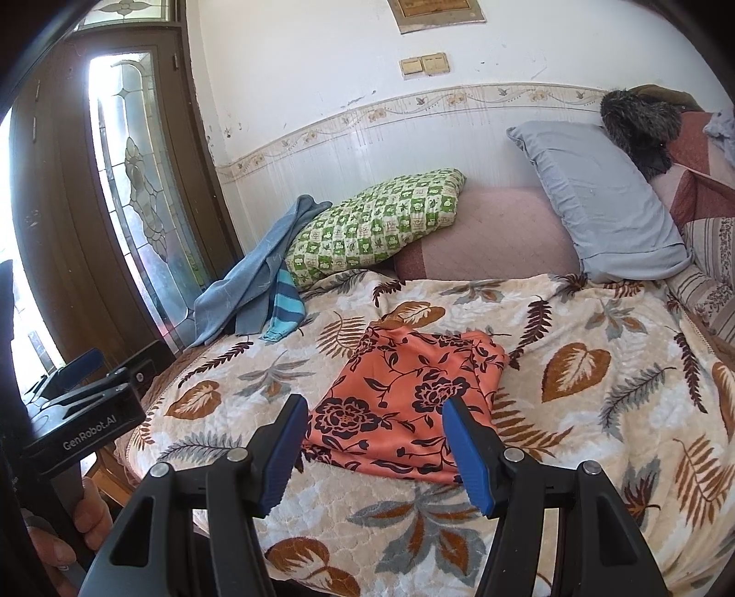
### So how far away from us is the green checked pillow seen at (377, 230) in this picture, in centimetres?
71.7 cm

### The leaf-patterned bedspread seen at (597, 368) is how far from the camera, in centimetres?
36.1 cm

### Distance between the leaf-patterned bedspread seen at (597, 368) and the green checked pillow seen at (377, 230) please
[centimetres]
60.4 cm

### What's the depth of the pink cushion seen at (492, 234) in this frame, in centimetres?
68.5 cm

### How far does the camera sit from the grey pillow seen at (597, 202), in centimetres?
47.5 cm

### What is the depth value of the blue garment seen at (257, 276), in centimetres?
72.8 cm

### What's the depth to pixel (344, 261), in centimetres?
75.7 cm

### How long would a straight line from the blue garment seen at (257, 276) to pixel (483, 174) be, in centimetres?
82.6 cm

